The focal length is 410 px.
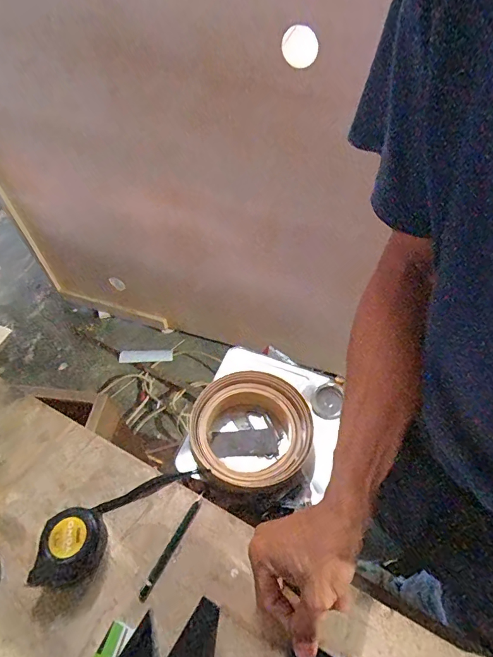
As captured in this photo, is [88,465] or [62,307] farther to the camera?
[62,307]

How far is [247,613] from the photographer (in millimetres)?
378

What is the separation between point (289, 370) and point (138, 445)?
802 millimetres

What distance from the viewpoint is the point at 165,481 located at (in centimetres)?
45.0

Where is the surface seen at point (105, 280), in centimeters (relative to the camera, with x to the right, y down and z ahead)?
(-49.9, -16.9, 143.6)

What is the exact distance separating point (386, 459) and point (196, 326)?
48.00 inches

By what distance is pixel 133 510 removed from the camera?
1.421 ft

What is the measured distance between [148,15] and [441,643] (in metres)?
1.047

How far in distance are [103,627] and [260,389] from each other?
35.3 centimetres

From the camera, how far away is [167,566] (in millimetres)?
403

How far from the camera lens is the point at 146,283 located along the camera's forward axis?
1394 mm

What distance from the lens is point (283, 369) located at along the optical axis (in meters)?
0.694

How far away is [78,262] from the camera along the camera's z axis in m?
1.385

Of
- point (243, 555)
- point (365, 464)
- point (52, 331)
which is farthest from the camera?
point (52, 331)

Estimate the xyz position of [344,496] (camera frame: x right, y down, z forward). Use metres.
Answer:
(0.083, 0.141, 0.342)

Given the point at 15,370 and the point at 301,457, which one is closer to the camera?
the point at 301,457

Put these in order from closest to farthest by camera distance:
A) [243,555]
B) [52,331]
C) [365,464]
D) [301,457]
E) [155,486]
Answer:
[365,464]
[243,555]
[155,486]
[301,457]
[52,331]

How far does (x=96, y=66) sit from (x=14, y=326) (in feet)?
3.803

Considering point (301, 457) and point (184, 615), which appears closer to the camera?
point (184, 615)

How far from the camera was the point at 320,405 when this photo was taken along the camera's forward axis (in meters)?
0.661

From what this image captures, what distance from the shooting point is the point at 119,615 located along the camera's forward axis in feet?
1.246

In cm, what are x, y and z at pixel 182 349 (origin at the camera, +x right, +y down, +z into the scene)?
(-23.8, 7.7, 152.5)

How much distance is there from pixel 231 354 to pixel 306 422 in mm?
180
